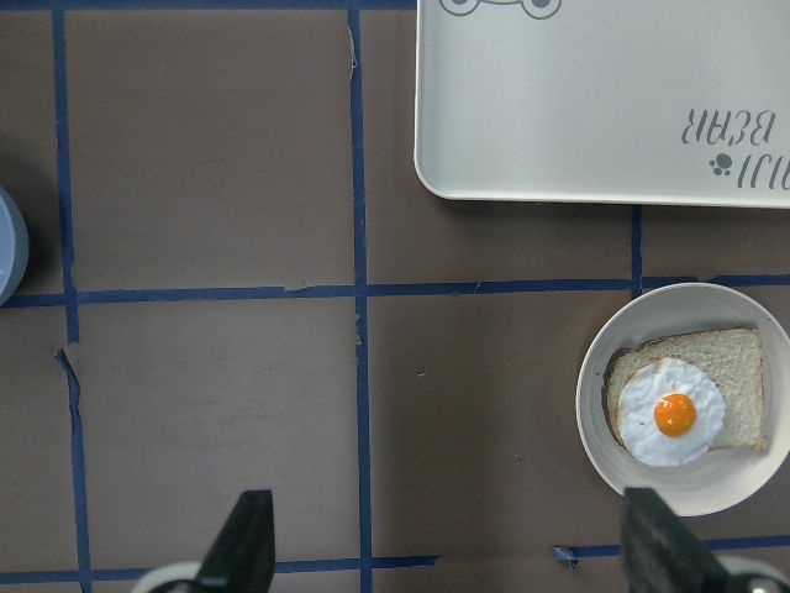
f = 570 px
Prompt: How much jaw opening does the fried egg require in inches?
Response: 3.5

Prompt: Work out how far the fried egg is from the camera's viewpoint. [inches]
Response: 18.5

